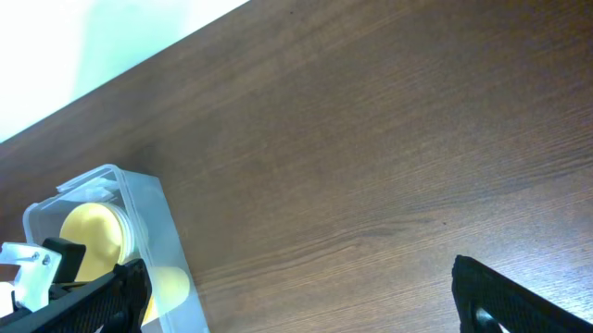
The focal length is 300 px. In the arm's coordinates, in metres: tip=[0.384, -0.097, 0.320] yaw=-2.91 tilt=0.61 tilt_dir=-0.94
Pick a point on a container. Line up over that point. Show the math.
Container: at (147, 222)
Where the gripper would land: (356, 220)
Offset right in the picture: about -0.285 m
Offset up in the picture: about -0.007 m
Picture right, in the arm's axes = (cos(yaw), sin(yaw)) = (cos(-2.91), sin(-2.91)) = (-0.973, -0.230)
Picture up, in the arm's axes = (-sin(yaw), cos(yaw)) = (0.230, -0.973)
Move = offset right * picture right + offset up * picture up = -0.285 * (-0.973, -0.230) + (-0.007) * (0.230, -0.973) = (0.276, 0.072) m
New position = tip + move = (0.384, -0.097) + (0.276, 0.072) = (0.660, -0.025) m
Distance to move = sqrt(0.276^2 + 0.072^2) = 0.285 m
Lined up already (within 0.02 m)? 0.285 >= 0.02, so no
